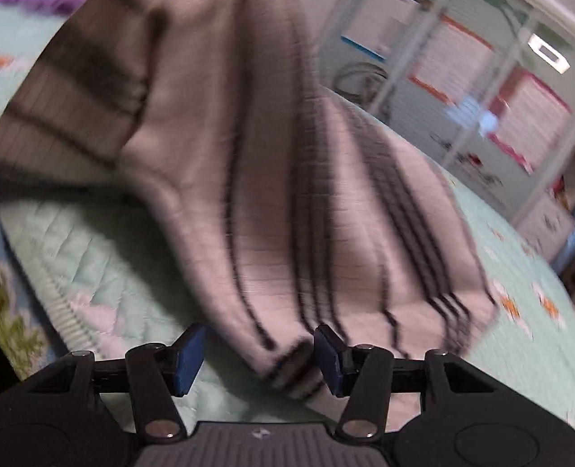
point (x=537, y=294) depth from viewpoint:
76.8 centimeters
Euclidean point (x=364, y=71)–point (x=544, y=273):
191.0 centimeters
point (x=544, y=273) camera range:
108.9 centimeters
measured distance point (x=467, y=202) to point (x=470, y=40):
161.9 centimeters
point (x=452, y=88) depth:
203.3 centimeters
depth to point (x=364, y=71):
231.6 centimeters
real distance point (x=151, y=367) to point (x=452, y=88):
254.6 centimeters
